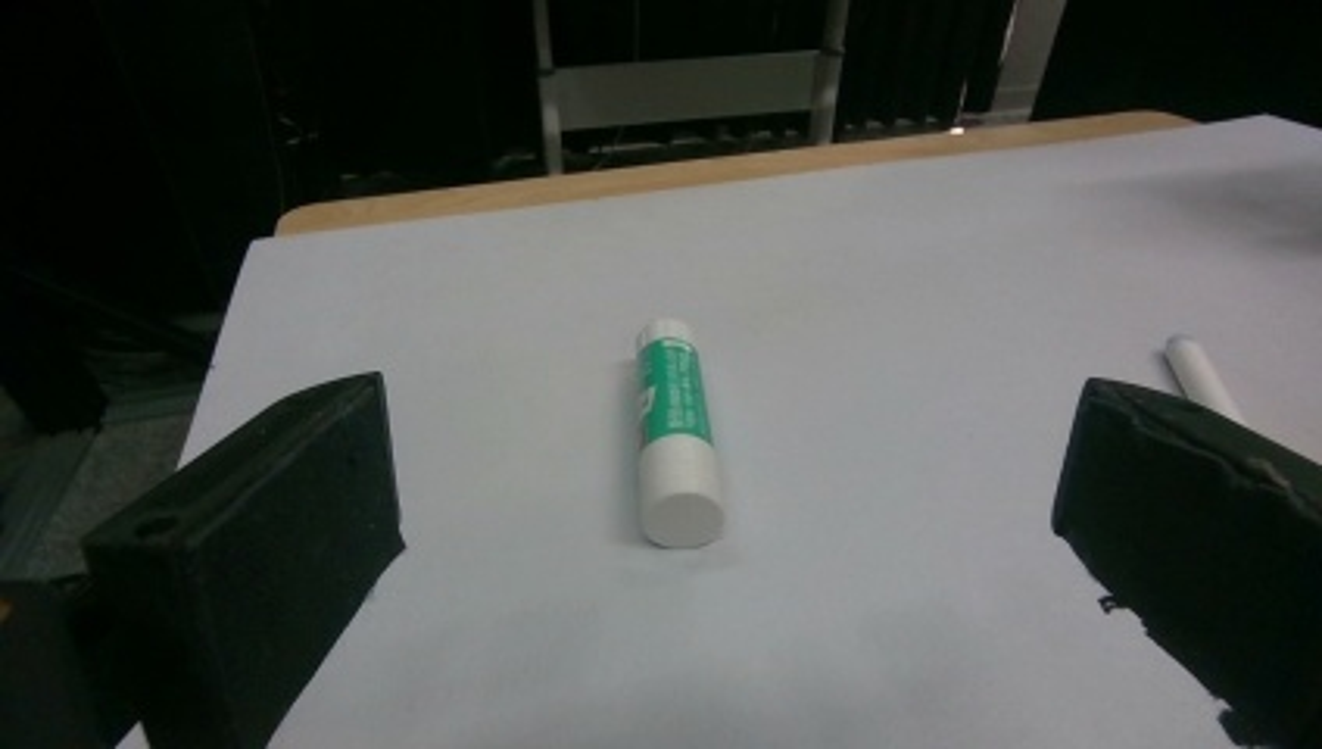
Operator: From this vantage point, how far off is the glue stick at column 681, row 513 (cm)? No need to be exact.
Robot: 20 centimetres
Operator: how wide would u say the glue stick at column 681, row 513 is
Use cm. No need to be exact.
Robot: 2 centimetres
